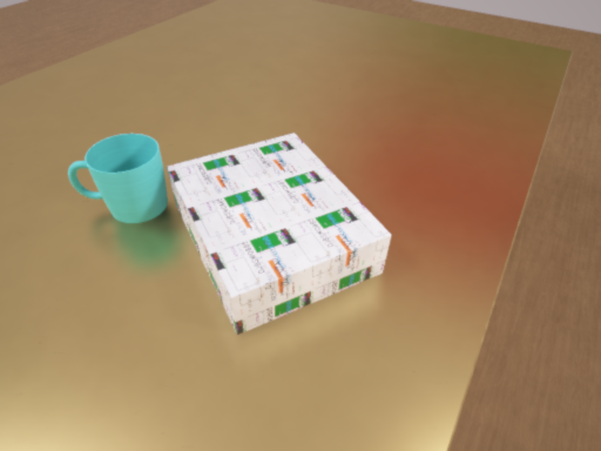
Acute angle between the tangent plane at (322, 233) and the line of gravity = 90 deg
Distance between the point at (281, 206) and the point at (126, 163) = 0.25 m
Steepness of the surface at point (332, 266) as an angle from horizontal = 90 deg
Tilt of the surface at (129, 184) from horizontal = 88 deg
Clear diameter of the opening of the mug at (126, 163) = 0.09 m
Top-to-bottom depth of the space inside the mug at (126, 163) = 0.09 m
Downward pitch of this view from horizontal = 44 deg
